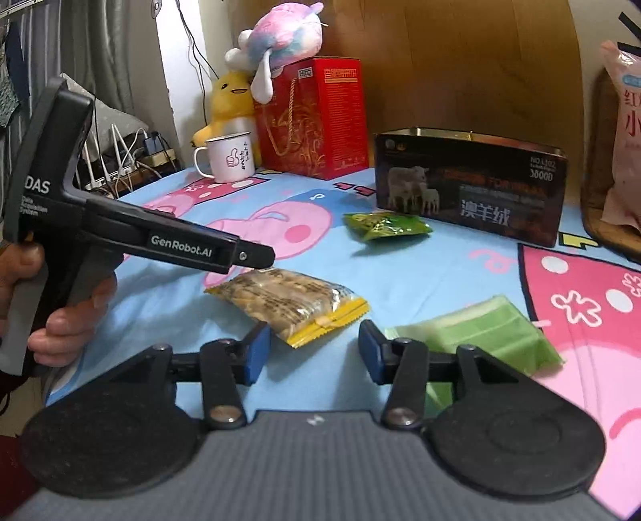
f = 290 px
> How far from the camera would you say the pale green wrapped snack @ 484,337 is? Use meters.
About 0.123 m
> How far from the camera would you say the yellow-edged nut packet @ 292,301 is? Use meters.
About 0.148 m
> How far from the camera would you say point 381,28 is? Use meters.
About 0.384 m
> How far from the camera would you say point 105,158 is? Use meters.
About 0.698 m
